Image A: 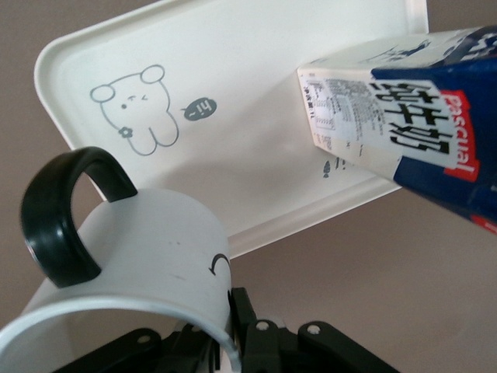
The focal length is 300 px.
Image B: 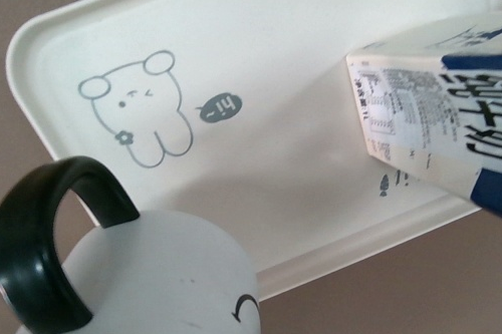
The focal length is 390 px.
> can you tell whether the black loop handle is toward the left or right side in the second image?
left
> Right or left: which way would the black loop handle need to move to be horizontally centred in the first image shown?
right
